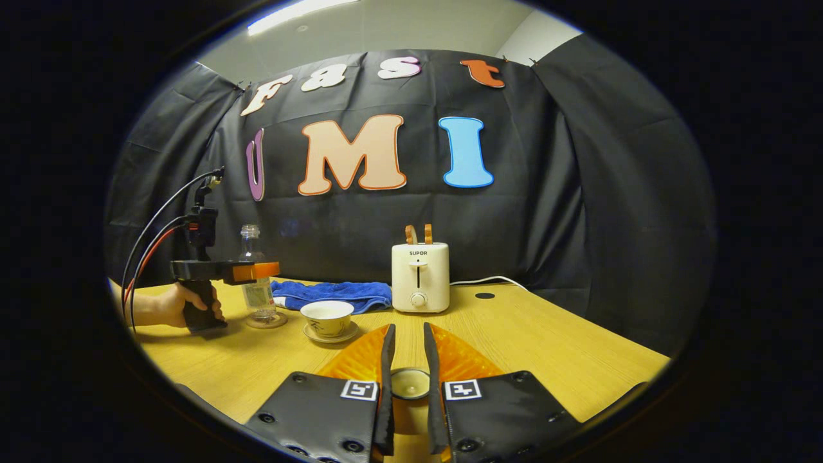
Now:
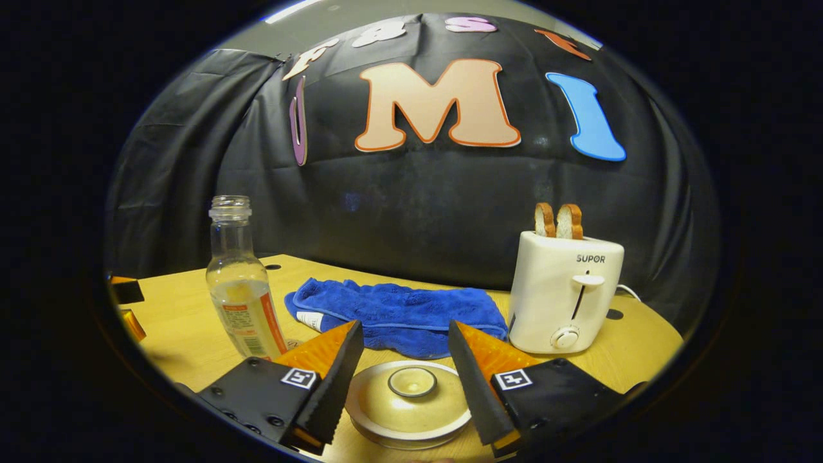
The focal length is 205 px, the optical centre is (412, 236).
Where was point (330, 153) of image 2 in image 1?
[279, 193]
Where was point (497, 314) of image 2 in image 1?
[384, 290]
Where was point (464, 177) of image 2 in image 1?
[368, 211]
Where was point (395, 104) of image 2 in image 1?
[324, 159]
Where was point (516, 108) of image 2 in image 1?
[408, 155]
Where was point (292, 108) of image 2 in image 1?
[249, 149]
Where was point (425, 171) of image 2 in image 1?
[343, 208]
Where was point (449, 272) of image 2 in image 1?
[364, 275]
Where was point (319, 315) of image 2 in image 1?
[283, 297]
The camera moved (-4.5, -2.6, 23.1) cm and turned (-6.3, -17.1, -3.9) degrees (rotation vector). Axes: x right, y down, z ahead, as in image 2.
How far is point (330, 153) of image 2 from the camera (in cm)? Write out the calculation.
Match in image 1: (279, 193)
Lens distortion: too large to triangulate
Depth ≈ 48.5 cm
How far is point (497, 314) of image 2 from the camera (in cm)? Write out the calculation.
Match in image 1: (384, 290)
Lens distortion: too large to triangulate
Depth ≈ 25.2 cm
